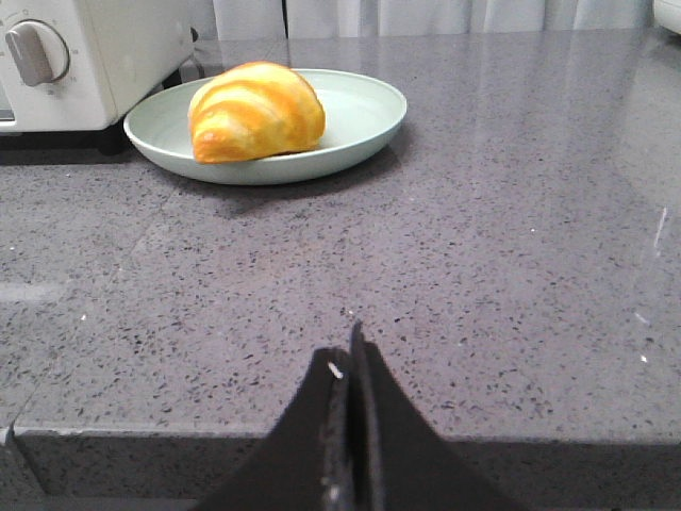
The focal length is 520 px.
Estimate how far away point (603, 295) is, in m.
0.226
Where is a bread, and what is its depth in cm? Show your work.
Location: (259, 111)
Endpoints: (189, 120), (317, 100)
Apparent size = sqrt((317 - 189)^2 + (120 - 100)^2) = 130 px
Physical size ≈ 7.6 cm
Distance = focal length * physical size / apparent size = 520 * 7.6 / 130 = 30.4 cm
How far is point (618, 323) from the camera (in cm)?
21.1
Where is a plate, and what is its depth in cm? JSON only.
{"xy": [365, 109], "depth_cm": 41.2}
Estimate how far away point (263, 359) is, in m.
0.201
